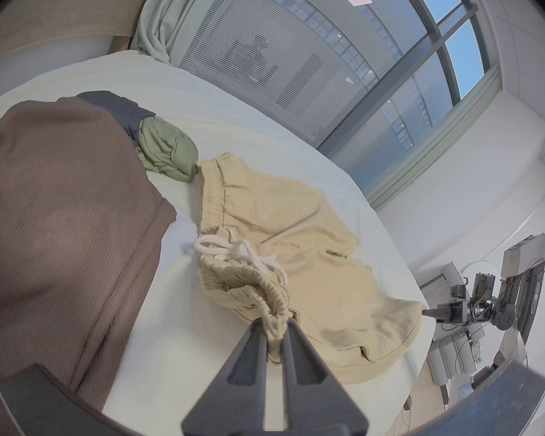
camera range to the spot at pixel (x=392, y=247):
93.1 centimeters
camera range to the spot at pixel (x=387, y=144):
146.0 centimeters
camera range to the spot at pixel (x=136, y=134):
19.1 centimeters
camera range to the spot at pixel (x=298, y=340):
6.4 centimeters
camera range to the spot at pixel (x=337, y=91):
112.9 centimeters
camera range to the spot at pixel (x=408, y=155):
142.6 centimeters
